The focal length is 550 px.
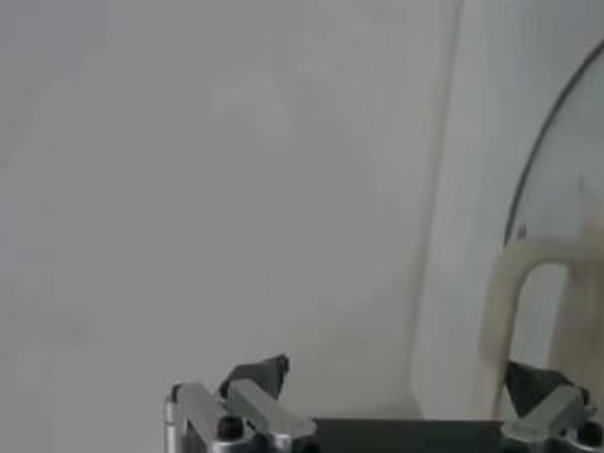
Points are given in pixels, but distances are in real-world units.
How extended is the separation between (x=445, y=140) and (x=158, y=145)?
26.0 centimetres

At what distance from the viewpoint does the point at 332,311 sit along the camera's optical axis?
0.558 meters

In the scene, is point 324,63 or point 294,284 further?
point 294,284

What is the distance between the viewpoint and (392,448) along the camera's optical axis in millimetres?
151

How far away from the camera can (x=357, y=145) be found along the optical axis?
1.674 feet

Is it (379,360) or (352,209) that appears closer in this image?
(352,209)

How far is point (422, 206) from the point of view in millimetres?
524

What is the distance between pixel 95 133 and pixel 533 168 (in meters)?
0.378

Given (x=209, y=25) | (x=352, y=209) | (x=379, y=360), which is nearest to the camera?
(x=209, y=25)

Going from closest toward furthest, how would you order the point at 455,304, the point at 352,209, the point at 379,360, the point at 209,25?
1. the point at 455,304
2. the point at 209,25
3. the point at 352,209
4. the point at 379,360

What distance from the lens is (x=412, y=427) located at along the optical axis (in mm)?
162

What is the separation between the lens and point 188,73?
0.493 metres

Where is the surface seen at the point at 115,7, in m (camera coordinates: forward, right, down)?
(0.477, -0.152, -0.181)

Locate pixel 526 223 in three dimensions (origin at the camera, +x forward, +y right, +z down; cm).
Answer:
(29.8, 12.8, -0.2)

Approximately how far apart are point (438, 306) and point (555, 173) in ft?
0.748

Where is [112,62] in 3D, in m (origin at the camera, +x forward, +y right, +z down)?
(0.490, -0.159, -0.139)

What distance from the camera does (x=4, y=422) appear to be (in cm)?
58.8

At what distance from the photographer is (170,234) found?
534mm

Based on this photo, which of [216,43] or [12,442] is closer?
[216,43]

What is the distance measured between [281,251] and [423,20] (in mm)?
251

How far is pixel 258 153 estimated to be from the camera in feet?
1.683

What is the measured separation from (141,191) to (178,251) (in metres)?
0.065
